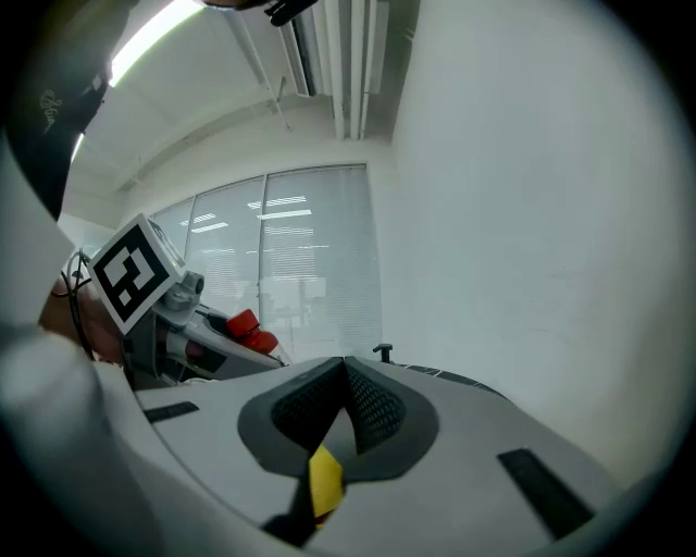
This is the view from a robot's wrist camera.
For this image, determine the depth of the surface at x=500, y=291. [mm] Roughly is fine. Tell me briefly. Approximately 427 millimetres.
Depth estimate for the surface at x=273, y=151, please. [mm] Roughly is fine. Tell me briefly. Its depth is about 1531 millimetres.
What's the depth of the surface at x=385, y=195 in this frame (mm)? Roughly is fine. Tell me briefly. About 1435 millimetres from the camera.
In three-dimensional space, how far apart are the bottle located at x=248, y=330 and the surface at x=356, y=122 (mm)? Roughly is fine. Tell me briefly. It's about 2003 millimetres.
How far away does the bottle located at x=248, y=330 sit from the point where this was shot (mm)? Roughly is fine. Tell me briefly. 144 millimetres.
